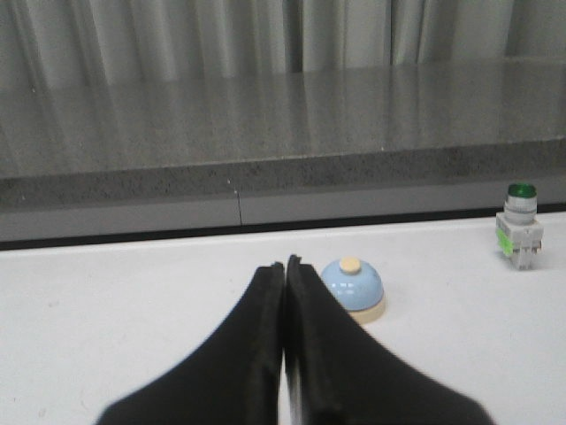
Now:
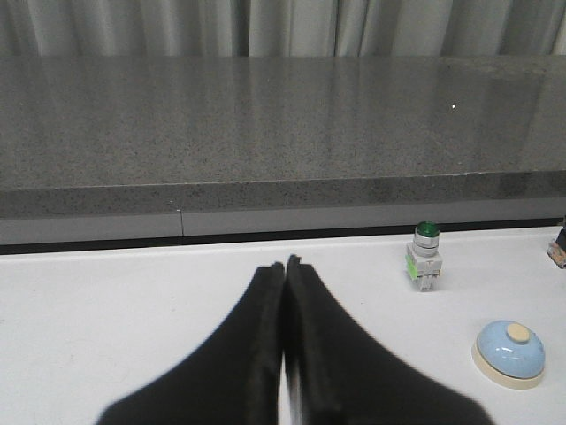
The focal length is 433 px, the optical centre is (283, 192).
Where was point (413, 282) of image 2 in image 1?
[507, 260]
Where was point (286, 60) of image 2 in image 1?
[341, 71]
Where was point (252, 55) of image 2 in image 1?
[306, 70]
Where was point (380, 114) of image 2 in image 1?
[448, 100]
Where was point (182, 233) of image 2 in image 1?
[241, 221]
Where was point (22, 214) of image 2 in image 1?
[81, 199]
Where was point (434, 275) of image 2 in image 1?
[534, 249]
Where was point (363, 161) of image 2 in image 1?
[435, 135]
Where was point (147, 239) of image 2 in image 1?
[204, 228]
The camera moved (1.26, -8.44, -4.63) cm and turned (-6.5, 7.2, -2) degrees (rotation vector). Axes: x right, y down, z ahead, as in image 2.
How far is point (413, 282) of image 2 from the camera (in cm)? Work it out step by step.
Match in image 1: (507, 260)
Lens distortion: small
With the camera's turn undone = (507, 260) rotated by (6.5, -7.2, 2) degrees = (438, 214)
Shift in y = 214 - 282 = -68 px
Pixels from centre = 214 - 192 = 22 px
Depth = (focal length * move down - pixels from centre * move ahead) / shift = (433 * (-8.44) - 22 * (-4.63)) / (-68) = (-3654.52 - (-101.86)) / (-68) = -3552.66 / (-68) = 52.2 cm
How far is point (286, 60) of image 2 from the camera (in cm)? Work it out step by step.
Match in image 1: (341, 71)
Lens distortion: small
With the camera's turn undone = (341, 71) rotated by (6.5, -7.2, 2) degrees = (293, 19)
Shift in y = 19 - 60 = -41 px
Pixels from centre = 19 - 192 = -173 px
Depth = (focal length * move down - pixels from centre * move ahead) / shift = (433 * (-8.44) - (-173) * (-4.63)) / (-41) = (-3654.52 - 800.99) / (-41) = -4455.51 / (-41) = 108.7 cm
